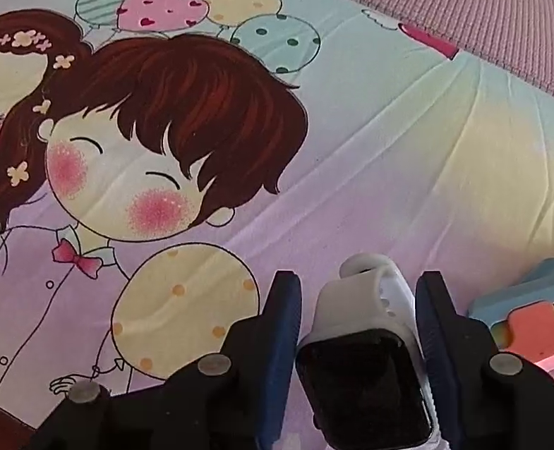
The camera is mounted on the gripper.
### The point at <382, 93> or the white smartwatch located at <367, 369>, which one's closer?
It's the white smartwatch located at <367, 369>.

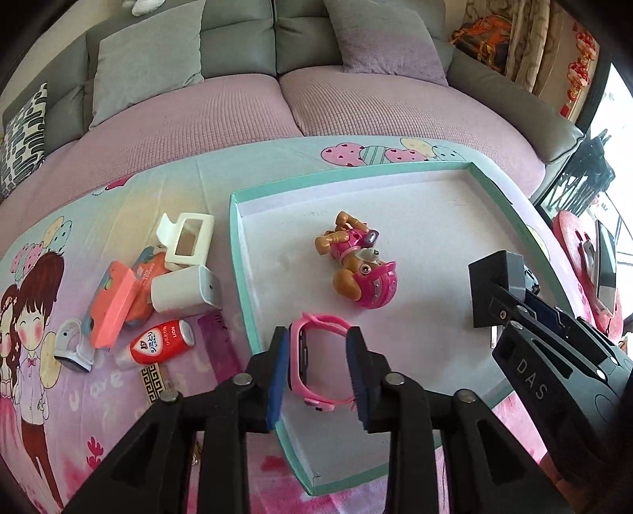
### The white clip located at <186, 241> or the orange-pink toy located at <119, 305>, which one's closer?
It's the orange-pink toy.

